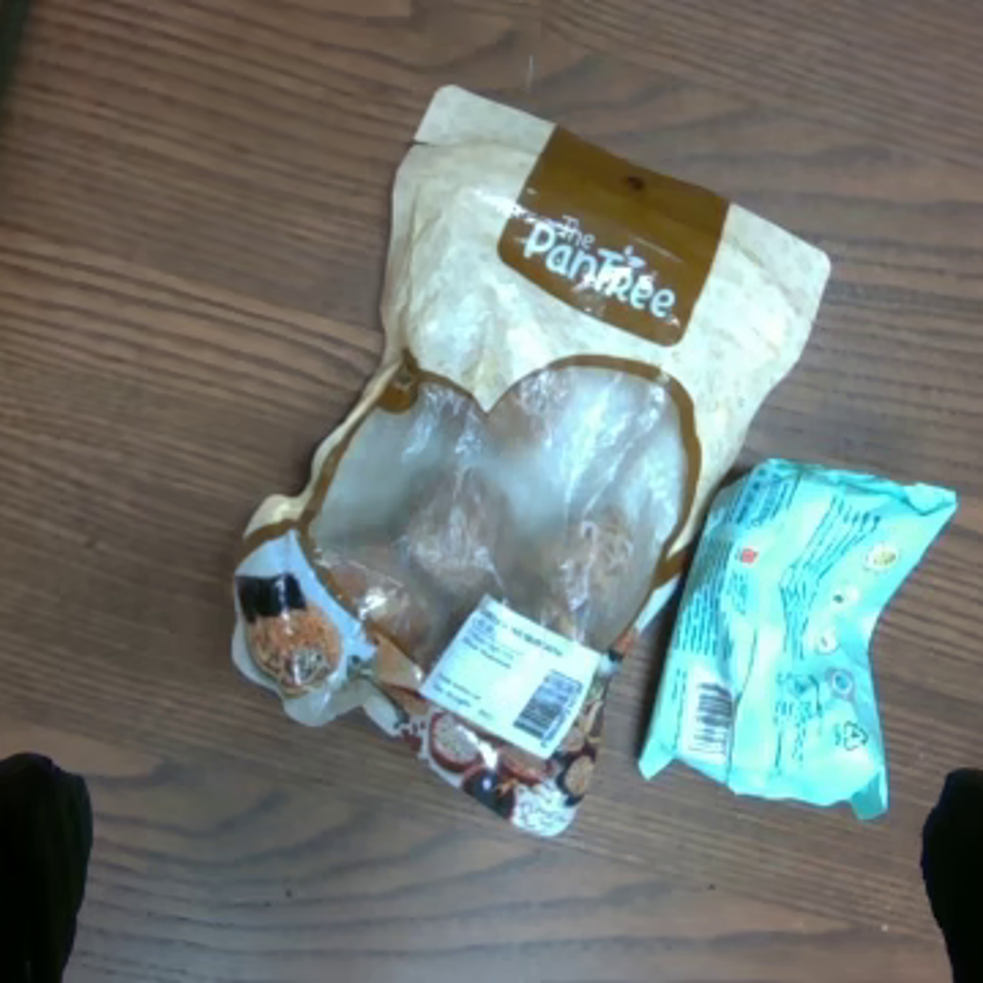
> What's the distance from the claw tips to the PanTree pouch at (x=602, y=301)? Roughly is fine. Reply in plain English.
That's about 222 mm.
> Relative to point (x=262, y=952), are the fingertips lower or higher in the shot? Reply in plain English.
In the shot, the fingertips appear higher than point (x=262, y=952).
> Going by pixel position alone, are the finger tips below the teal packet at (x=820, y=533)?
Yes.
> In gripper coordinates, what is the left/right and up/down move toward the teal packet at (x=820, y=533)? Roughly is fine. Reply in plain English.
The alignment correction needed for the teal packet at (x=820, y=533) in the tool frame is 105 mm right and 67 mm down.
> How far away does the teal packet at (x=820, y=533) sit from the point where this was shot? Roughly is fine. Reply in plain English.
Depth: 290 mm.
